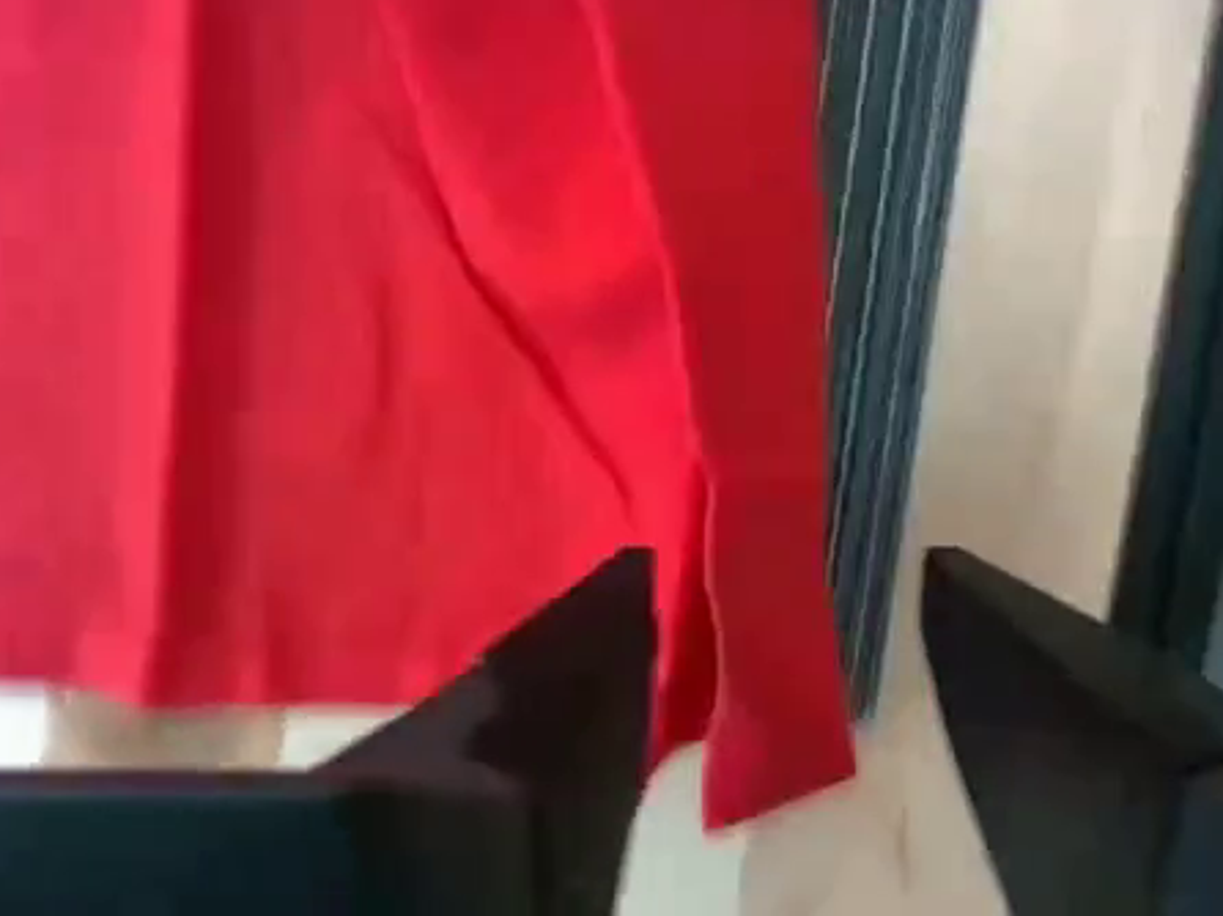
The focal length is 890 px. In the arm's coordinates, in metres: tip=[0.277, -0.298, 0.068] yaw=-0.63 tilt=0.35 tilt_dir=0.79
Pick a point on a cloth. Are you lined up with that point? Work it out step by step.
Cloth: at (327, 207)
Spot straight below the gripper: (748, 533)
Error right in the picture ~ -0.078 m
Error up in the picture ~ 0.062 m
Picture right, in the arm's axes = (cos(yaw), sin(yaw)) = (cos(-0.63), sin(-0.63)) = (0.808, -0.589)
Picture up, in the arm's axes = (-sin(yaw), cos(yaw)) = (0.589, 0.808)
Move = error right * picture right + error up * picture up = -0.078 * (0.808, -0.589) + 0.062 * (0.589, 0.808) = (-0.027, 0.096) m
New position = tip + move = (0.277, -0.298) + (-0.027, 0.096) = (0.250, -0.202) m
Distance to move = sqrt((-0.027)**2 + 0.096**2) = 0.100 m
Lined up (within 0.02 m)? 0.100 >= 0.02, so no
